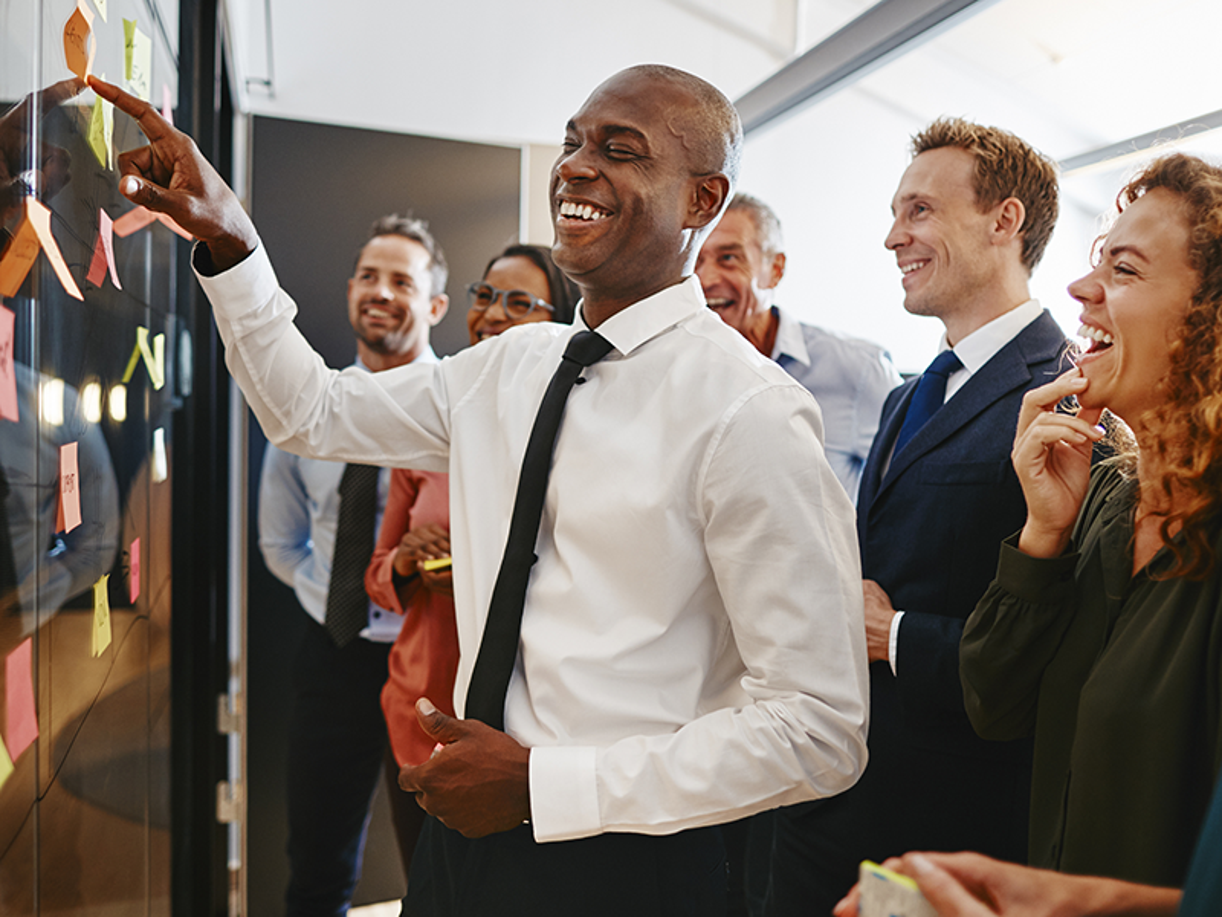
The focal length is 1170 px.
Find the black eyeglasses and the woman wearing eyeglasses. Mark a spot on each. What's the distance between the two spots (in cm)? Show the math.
Black eyeglasses: at (510, 300), depth ~ 192.8 cm
Woman wearing eyeglasses: at (425, 524), depth ~ 169.9 cm
Difference across the image ~ 37.1 cm
Depth difference = 192.8 - 169.9 = 22.9 cm
Straight-line distance = sqrt(difference across the image**2 + depth difference**2) = sqrt(37.1**2 + 22.9**2) = 43.6 cm
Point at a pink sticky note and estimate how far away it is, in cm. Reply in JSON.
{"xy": [69, 486], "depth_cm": 96.8}
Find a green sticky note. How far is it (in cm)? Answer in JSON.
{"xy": [138, 60], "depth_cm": 121.1}
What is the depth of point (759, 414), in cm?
107.8
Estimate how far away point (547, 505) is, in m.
1.169
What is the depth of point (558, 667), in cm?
110.2
